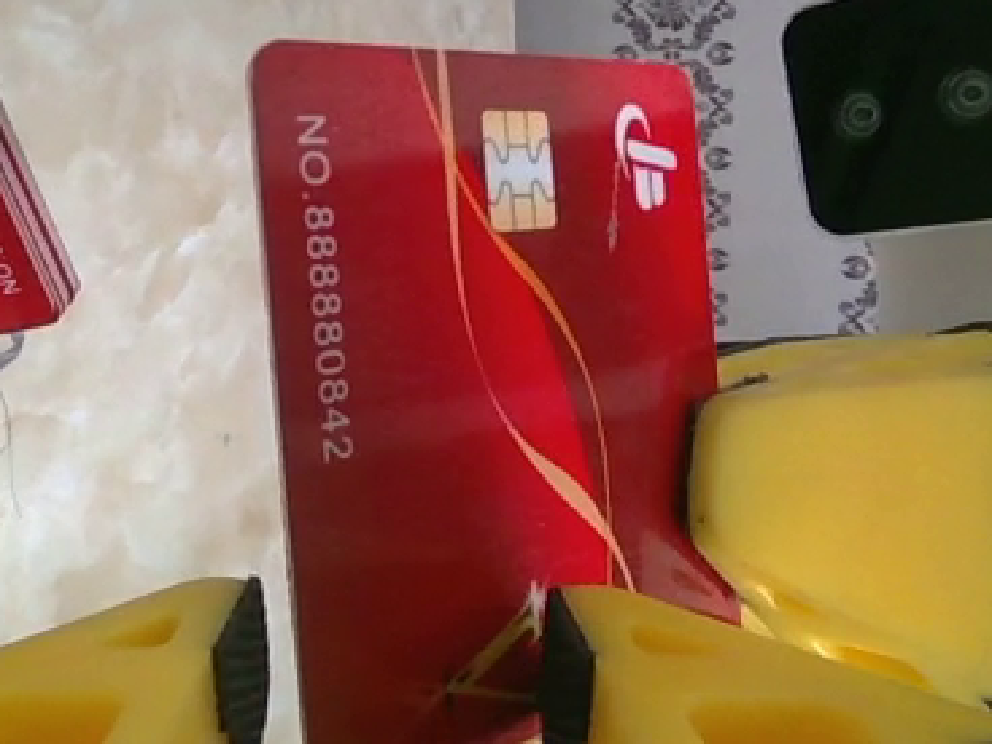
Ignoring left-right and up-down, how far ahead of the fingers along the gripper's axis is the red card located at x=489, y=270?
Roughly 0.5in ahead of the tips.

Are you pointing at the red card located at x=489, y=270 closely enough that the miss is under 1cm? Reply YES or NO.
NO

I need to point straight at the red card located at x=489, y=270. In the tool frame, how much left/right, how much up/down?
It's 0.3in to the right and 1.2in up in the gripper's frame.

